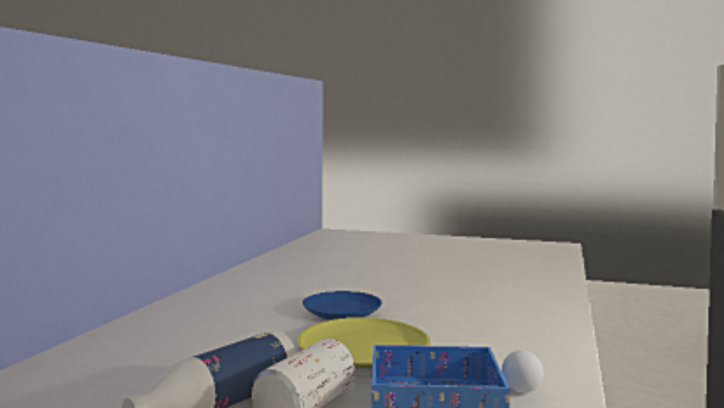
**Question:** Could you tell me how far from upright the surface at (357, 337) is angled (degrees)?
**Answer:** 89 deg

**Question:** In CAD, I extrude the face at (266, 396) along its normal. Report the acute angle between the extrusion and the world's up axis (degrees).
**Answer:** 90 deg

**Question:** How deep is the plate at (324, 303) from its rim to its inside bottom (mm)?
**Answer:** 14 millimetres

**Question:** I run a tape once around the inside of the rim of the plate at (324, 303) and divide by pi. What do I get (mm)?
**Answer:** 133 millimetres

